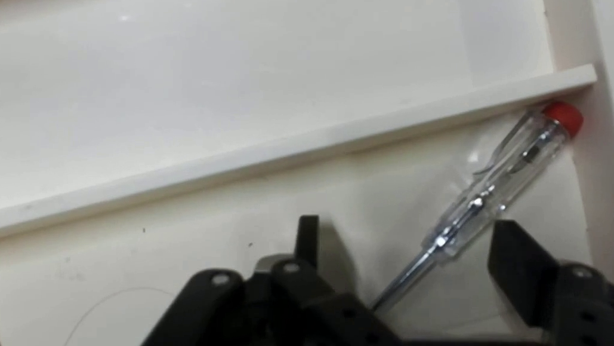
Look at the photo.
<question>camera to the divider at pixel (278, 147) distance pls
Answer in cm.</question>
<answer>16.3</answer>
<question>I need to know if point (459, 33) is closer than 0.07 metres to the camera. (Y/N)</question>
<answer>N</answer>
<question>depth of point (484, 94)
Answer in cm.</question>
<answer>16.5</answer>
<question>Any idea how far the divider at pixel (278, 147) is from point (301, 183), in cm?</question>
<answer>1.9</answer>
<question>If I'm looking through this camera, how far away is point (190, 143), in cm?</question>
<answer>17.3</answer>
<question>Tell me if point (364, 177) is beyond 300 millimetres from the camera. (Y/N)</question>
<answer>N</answer>
